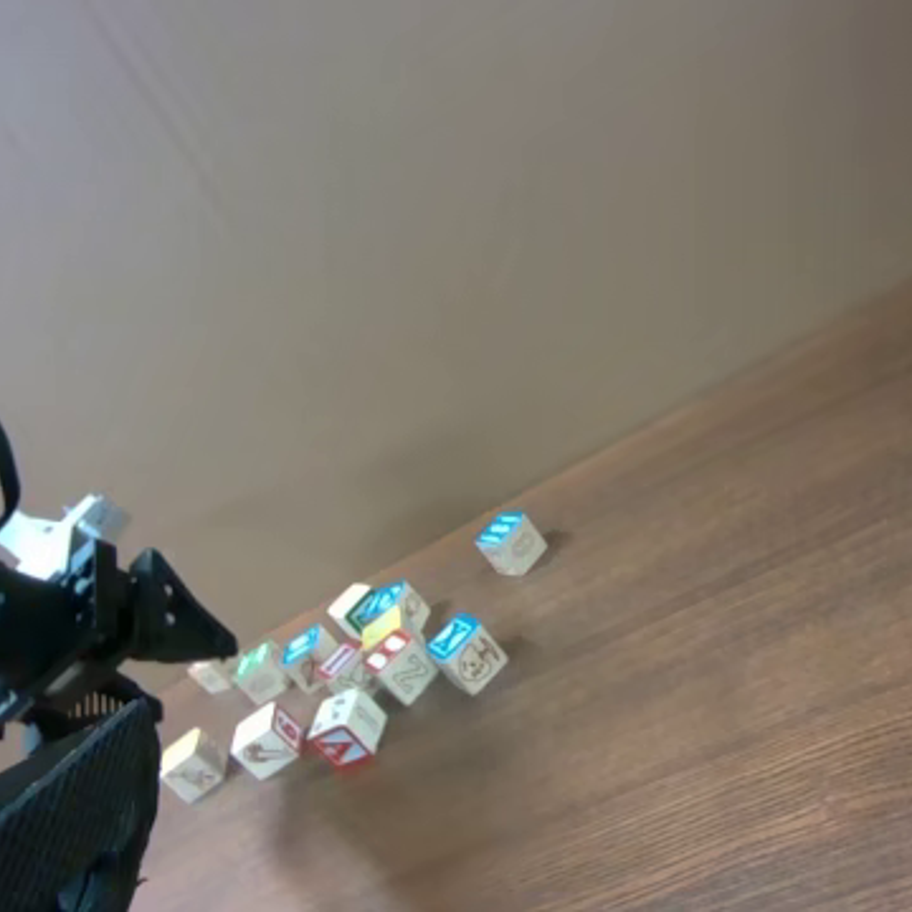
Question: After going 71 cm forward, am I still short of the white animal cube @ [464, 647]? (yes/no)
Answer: No

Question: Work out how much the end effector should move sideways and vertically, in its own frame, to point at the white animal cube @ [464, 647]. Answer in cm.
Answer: To line the gripper up with the white animal cube @ [464, 647] in its own frame, it should move 5.2 cm to the left and 21.7 cm down.

